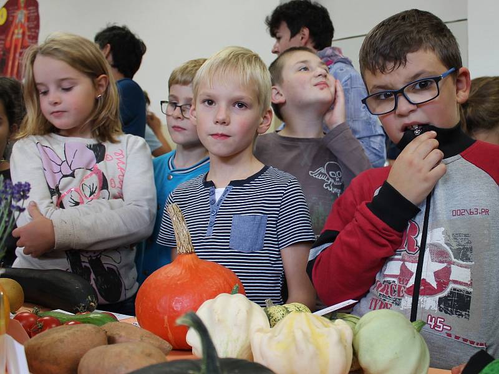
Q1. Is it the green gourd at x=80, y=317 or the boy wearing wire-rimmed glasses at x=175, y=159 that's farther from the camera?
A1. The boy wearing wire-rimmed glasses.

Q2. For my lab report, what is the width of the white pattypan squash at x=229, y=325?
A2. 0.11 m.

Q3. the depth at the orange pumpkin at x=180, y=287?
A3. 1.28 m.

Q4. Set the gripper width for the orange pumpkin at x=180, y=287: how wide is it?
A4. 0.18 m.

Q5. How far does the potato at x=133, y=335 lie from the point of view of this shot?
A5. 1.11 m.

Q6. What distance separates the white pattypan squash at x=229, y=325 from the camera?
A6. 1.08 m.

